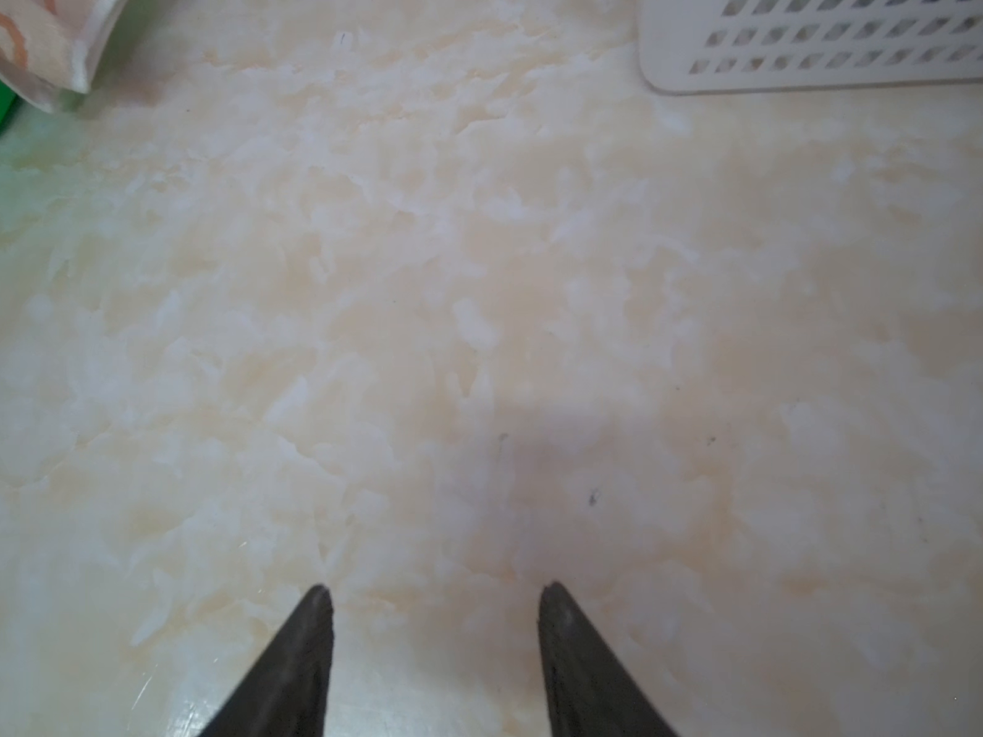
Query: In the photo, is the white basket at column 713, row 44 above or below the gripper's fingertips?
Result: above
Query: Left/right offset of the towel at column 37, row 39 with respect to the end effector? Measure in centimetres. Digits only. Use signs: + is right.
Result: -19.9
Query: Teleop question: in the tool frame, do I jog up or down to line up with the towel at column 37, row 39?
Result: up
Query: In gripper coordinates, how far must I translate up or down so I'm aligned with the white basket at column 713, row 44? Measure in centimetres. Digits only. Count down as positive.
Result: -12.3
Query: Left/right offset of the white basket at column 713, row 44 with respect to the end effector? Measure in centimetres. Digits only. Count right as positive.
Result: 11.6
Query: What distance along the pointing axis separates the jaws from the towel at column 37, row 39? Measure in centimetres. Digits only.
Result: 20.2
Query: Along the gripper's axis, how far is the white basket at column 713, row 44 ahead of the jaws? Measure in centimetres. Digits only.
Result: 14.2
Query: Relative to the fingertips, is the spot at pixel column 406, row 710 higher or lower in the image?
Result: lower
